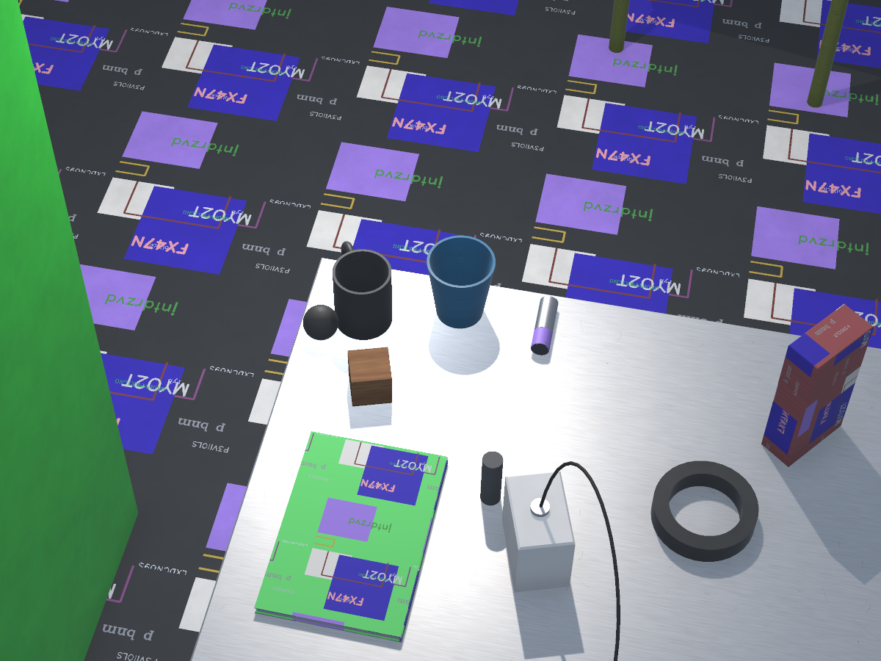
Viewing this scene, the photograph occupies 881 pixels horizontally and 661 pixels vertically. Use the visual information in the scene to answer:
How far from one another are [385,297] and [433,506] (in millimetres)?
250

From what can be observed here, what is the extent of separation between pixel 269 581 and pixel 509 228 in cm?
131.7

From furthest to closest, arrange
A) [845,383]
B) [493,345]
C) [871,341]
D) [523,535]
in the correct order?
[871,341]
[493,345]
[845,383]
[523,535]

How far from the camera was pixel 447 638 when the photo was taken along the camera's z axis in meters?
1.698

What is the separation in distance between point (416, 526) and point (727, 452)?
0.347 metres

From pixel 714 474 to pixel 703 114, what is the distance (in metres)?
1.438

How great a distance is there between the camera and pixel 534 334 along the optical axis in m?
1.915

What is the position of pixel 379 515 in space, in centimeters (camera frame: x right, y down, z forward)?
(-6.3, 19.1, 177.3)

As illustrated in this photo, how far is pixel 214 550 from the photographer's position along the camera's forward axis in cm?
253.5

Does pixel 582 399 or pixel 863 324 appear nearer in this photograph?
pixel 863 324

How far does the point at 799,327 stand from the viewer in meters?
2.809

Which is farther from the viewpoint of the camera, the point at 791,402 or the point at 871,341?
the point at 871,341

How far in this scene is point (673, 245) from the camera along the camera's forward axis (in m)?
2.916

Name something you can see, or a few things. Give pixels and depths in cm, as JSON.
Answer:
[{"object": "cube", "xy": [370, 376], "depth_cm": 184.2}, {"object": "mug", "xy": [362, 292], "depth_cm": 186.8}]

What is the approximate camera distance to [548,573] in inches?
67.26

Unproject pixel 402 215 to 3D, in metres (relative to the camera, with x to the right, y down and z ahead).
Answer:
(-0.065, -0.197, 2.952)

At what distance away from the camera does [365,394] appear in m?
1.856

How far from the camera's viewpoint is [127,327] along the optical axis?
279.2cm
